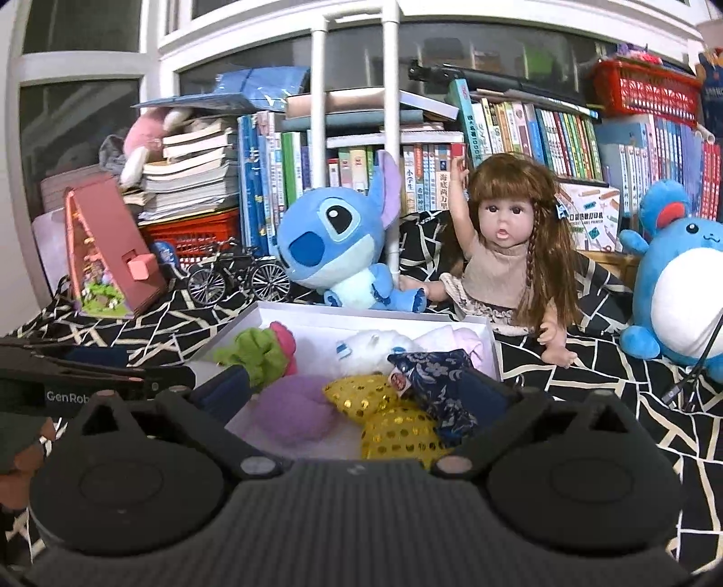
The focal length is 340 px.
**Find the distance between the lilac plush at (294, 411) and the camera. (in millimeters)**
approximately 251 mm

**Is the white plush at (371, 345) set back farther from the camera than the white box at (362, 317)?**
no

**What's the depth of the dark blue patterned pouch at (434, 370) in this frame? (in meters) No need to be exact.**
approximately 0.24 m

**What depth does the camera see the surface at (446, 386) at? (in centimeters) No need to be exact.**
approximately 23 cm

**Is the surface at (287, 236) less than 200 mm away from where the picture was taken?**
no

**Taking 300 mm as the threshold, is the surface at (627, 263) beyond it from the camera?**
yes

